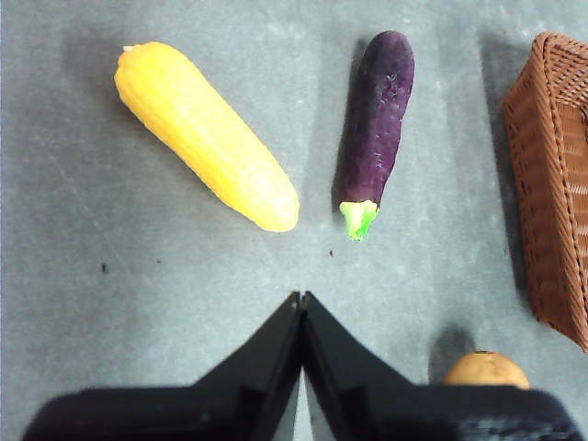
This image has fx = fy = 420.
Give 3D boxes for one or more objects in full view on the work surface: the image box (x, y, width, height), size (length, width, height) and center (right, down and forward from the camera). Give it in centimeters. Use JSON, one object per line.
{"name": "yellow squash", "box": [114, 42, 186, 190], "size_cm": [13.2, 3.8, 4.0], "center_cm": [-5.0, -4.3, 25.0]}
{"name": "purple eggplant", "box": [339, 31, 75, 211], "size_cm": [16.4, 3.6, 3.6], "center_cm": [5.7, -6.3, 31.3]}

